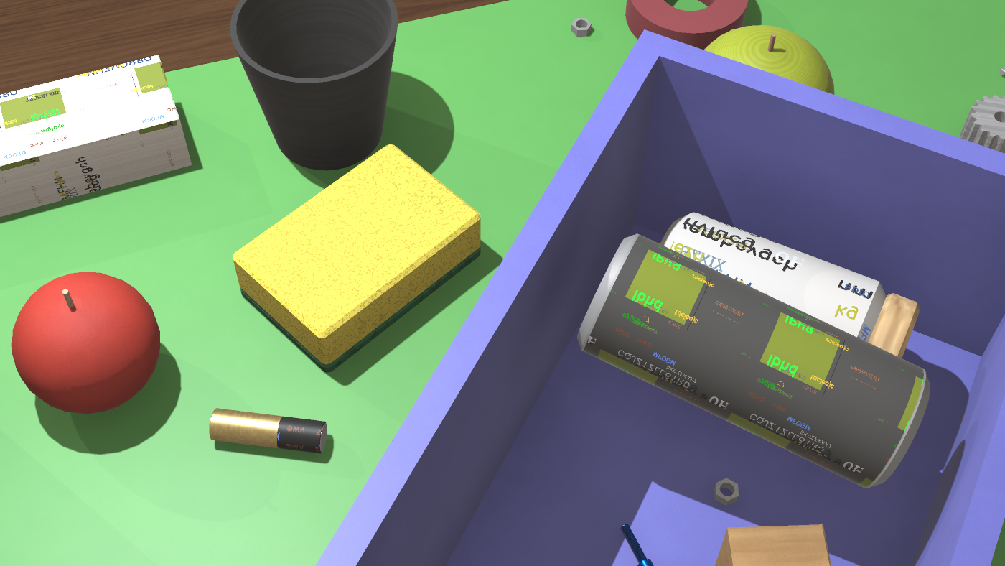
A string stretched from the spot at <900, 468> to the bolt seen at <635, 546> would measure 0.127 m.
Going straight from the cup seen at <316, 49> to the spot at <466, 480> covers 0.272 m.
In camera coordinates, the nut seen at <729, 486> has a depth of 0.598 m.
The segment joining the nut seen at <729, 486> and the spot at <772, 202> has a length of 0.131 m.
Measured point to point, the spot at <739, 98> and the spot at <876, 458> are 0.164 m apart.
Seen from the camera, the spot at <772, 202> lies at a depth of 0.628 m.
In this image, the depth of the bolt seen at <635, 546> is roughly 0.579 m.
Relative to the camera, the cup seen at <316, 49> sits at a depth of 0.717 m.
